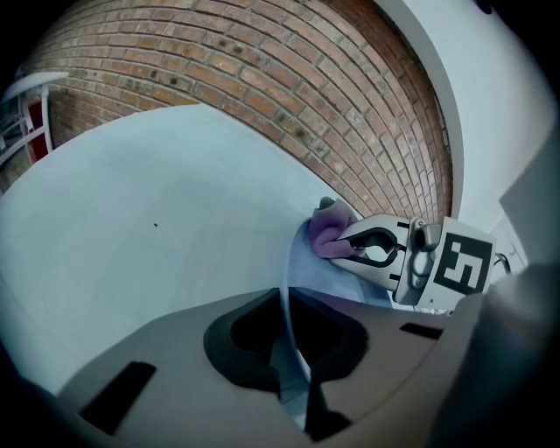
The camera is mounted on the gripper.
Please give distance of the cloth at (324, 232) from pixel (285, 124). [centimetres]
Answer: Just about 42 cm.
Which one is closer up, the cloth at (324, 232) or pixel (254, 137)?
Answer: the cloth at (324, 232)
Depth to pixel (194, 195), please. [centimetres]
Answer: About 12 cm from the camera.
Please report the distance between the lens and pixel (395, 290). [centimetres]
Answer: About 12 cm from the camera.
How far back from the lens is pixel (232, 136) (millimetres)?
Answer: I'd say 260 mm.
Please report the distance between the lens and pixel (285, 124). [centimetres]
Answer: About 39 cm.
